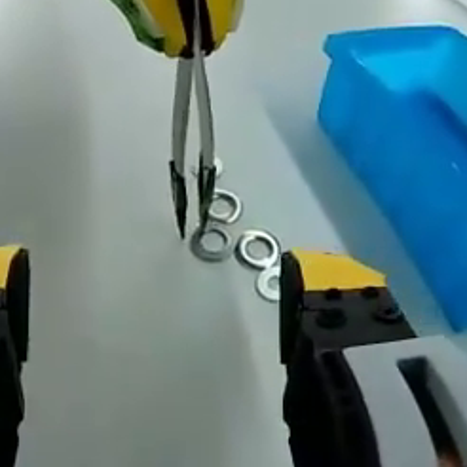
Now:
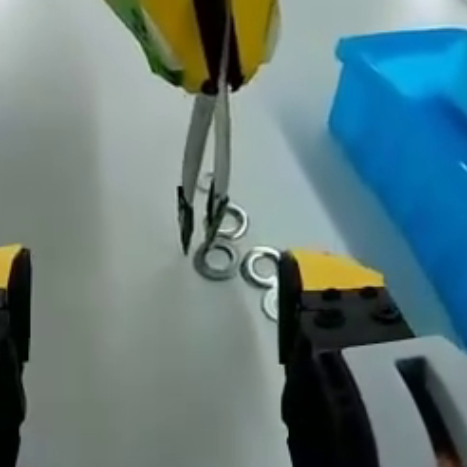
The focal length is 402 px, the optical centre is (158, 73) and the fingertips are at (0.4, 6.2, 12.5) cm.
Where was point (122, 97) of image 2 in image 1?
[113, 90]
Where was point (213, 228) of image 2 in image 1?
[205, 207]
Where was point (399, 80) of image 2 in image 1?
[385, 75]
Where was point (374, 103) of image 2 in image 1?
[361, 97]
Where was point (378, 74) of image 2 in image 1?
[365, 69]
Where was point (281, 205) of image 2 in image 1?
[275, 195]
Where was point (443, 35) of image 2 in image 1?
[429, 32]
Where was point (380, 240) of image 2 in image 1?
[368, 226]
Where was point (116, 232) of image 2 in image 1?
[113, 220]
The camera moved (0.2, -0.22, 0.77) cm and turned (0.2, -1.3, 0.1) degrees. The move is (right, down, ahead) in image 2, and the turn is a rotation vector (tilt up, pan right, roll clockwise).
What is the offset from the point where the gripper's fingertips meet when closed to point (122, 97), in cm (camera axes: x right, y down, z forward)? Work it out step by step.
In image 1: (113, 90)
Lens distortion: small
With the camera's turn undone = (113, 90) rotated by (-0.2, 1.3, -0.1) degrees = (122, 91)
Shift in y = 91 - 97 = -6 px, too small to triangulate
Estimated depth ≈ 23.9 cm
Right of the camera = (x - centre x) × depth / focal length = (122 - 158) × 23.9 / 402 = -2.1 cm
Down from the camera = (y - centre y) × depth / focal length = (97 - 73) × 23.9 / 402 = 1.4 cm
Offset = (right, down, depth) - fingertips = (-2.1, 1.4, 23.9) - (0.4, 6.2, 12.5) = (-2.5, -4.8, 11.4) cm
If I closed now, would that point be between the fingertips? no
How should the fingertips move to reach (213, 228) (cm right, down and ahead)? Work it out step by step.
In image 1: (205, 207)
Lens distortion: too large to triangulate
Estimated depth ≈ 13.8 cm
Right of the camera ≈ 2.0 cm
Down from the camera ≈ 5.7 cm
Offset = (right, down, depth) - fingertips = (2.0, 5.7, 13.8) - (0.4, 6.2, 12.5) = (1.6, -0.5, 1.3) cm
If I closed now, would that point be between the fingertips? maybe
